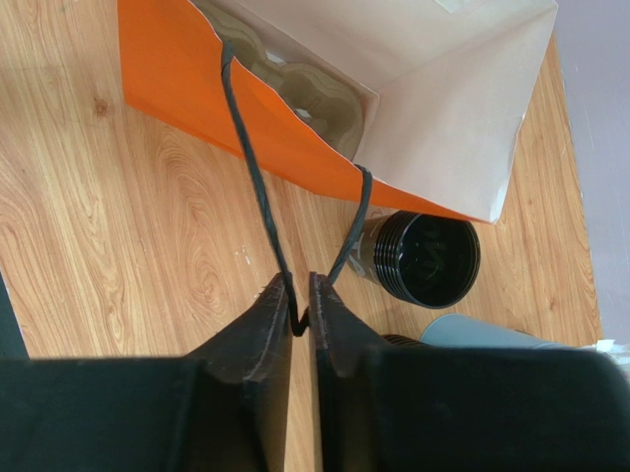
lateral gap from the gripper to the cup at 414,254 = 12 centimetres to the right
remaining end effector advance to the cup at 414,254 = 18 centimetres
